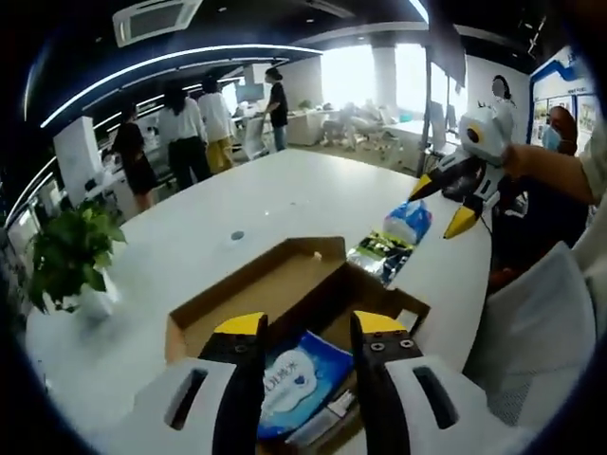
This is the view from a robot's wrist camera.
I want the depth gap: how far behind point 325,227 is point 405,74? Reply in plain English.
Point 405,74 is farther by 263 cm.
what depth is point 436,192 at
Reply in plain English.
65 cm or so.
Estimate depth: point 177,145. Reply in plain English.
Somewhere near 152 cm.
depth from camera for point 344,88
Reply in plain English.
Somewhere near 416 cm.
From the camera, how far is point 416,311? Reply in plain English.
That's 24 cm.
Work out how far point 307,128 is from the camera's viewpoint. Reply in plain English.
Point 307,128 sits about 382 cm away.
